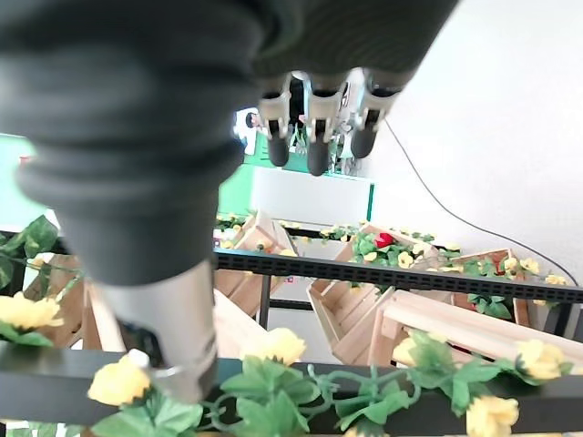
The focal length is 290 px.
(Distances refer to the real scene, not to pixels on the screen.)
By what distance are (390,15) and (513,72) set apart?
5.377 feet

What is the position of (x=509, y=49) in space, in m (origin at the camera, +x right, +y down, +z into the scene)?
(1.015, -0.795, 1.251)

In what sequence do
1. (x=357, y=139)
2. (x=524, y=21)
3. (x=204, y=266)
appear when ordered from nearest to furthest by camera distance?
(x=204, y=266) → (x=357, y=139) → (x=524, y=21)

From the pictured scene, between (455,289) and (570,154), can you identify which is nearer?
(455,289)

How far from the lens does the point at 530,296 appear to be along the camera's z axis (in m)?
0.663

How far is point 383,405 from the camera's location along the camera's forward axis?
18.5 cm

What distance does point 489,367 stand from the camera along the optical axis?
22.3 centimetres

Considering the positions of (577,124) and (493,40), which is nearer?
(577,124)

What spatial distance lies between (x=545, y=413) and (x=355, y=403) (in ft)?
0.508

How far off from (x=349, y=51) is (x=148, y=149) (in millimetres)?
54

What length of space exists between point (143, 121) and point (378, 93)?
11.9cm

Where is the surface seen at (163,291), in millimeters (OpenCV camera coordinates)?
(-25, 13, 64)

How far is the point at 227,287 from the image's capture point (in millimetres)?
830

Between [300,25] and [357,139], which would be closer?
[300,25]

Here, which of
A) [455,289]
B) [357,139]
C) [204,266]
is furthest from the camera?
[455,289]

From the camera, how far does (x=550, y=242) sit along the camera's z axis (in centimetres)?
100.1

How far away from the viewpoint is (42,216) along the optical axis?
0.449m

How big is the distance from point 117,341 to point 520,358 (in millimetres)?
398

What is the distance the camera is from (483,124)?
135.2 centimetres

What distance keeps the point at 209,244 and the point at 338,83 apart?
0.096 meters

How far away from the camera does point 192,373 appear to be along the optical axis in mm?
80

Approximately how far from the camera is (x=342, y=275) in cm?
62.0

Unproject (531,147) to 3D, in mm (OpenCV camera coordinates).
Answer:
(972, -323, 1103)
